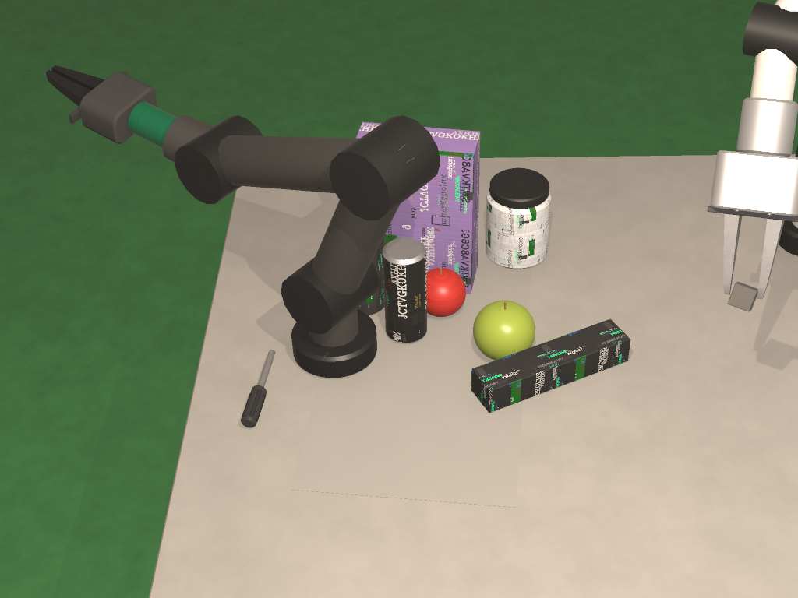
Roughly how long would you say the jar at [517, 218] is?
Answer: 0.13 m.
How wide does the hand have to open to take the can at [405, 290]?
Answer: 0.05 m.
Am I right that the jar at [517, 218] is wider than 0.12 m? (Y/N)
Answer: N.
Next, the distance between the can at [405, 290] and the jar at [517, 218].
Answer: 0.21 m.
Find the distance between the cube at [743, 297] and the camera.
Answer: 1.30 m.
